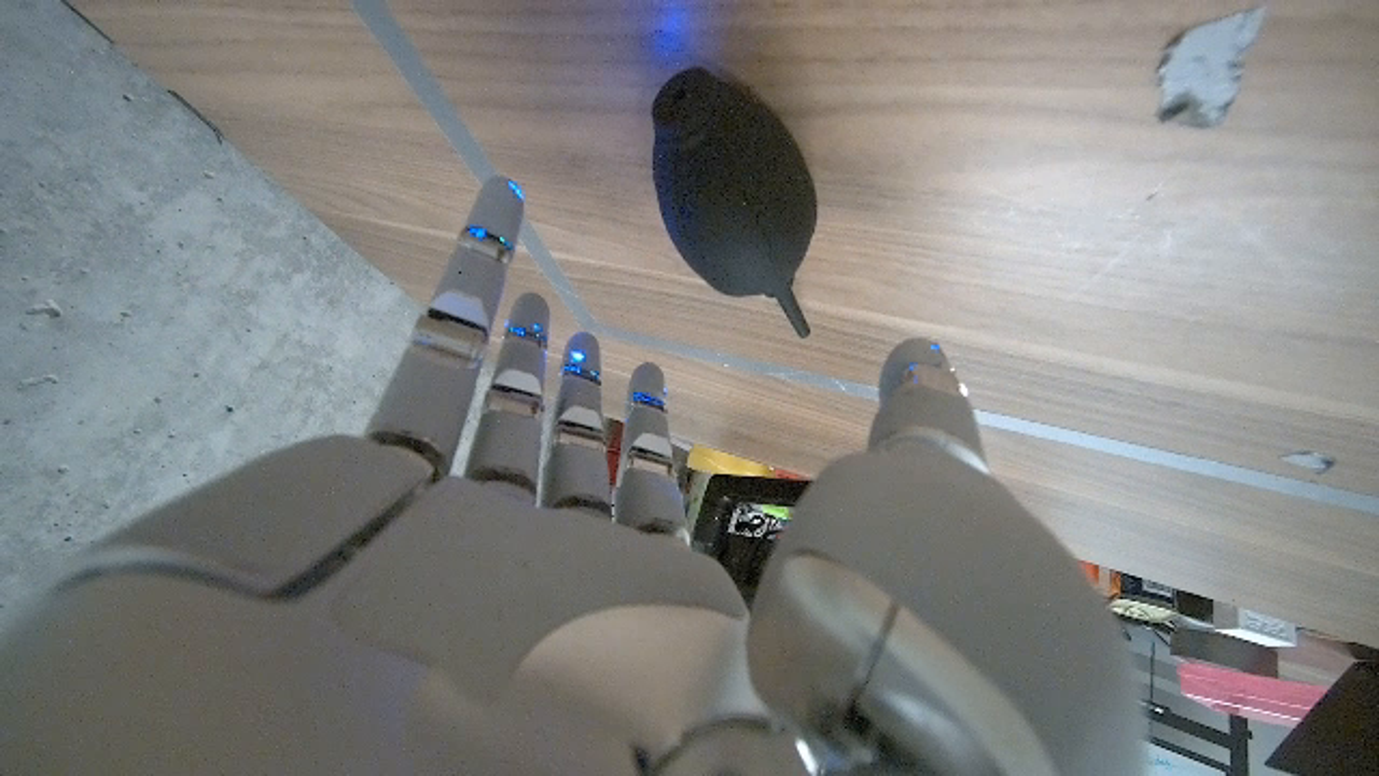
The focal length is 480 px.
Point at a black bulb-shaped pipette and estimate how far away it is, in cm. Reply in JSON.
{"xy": [735, 184], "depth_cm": 14.7}
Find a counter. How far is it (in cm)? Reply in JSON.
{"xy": [1035, 238], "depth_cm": 17.4}
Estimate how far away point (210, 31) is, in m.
0.230
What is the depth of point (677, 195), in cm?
15.1
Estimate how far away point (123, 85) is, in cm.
27.4
